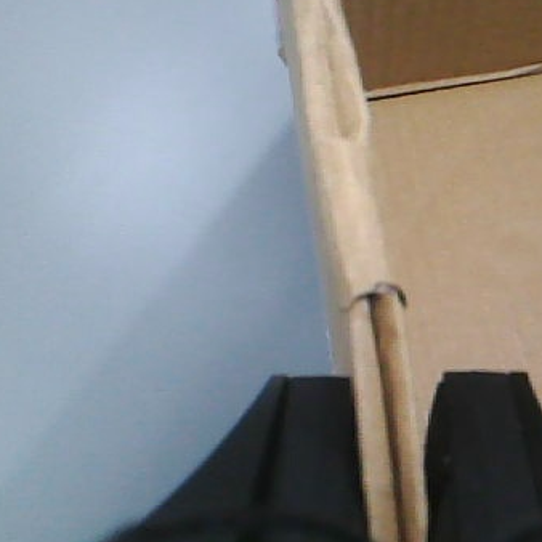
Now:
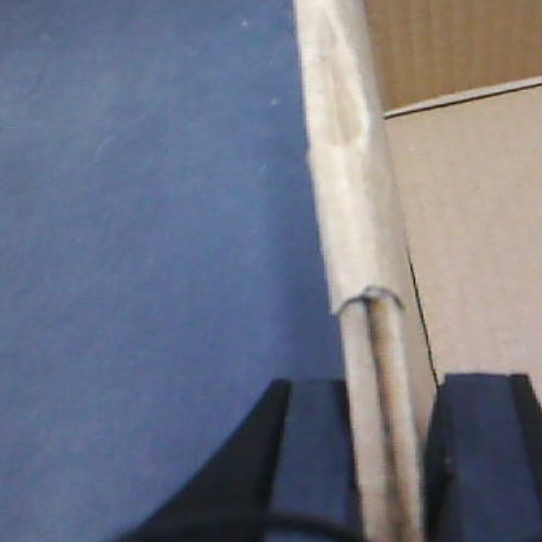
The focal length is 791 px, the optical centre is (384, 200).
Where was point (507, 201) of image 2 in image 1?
[443, 203]
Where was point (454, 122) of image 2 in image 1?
[392, 120]
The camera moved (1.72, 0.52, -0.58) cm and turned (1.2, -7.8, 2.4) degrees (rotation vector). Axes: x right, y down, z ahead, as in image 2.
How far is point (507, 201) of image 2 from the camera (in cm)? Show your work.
Same point in image 1: (443, 203)
Lens distortion: small
With the camera's turn undone = (443, 203) rotated by (-1.2, 7.8, -2.4) degrees = (554, 215)
Disparity in x = 554 - 507 = 47 px
Pixels from centre = 554 - 384 = 170 px
Depth = (focal length · move right - pixels from centre · move ahead) / disparity = (791 · 1.72 - 170 · (-0.58)) / 47 = (1360.52 - (-98.6)) / 47 = 1459.12 / 47 = 31.0 cm
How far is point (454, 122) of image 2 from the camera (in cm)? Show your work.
Same point in image 1: (392, 120)
Lens distortion: small
With the camera's turn undone = (392, 120) rotated by (-1.2, 7.8, -2.4) degrees = (497, 133)
Disparity in x = 497 - 454 = 43 px
Pixels from centre = 497 - 384 = 113 px
Depth = (focal length · move right - pixels from centre · move ahead) / disparity = (791 · 1.72 - 113 · (-0.58)) / 43 = (1360.52 - (-65.54)) / 43 = 1426.06 / 43 = 33.2 cm
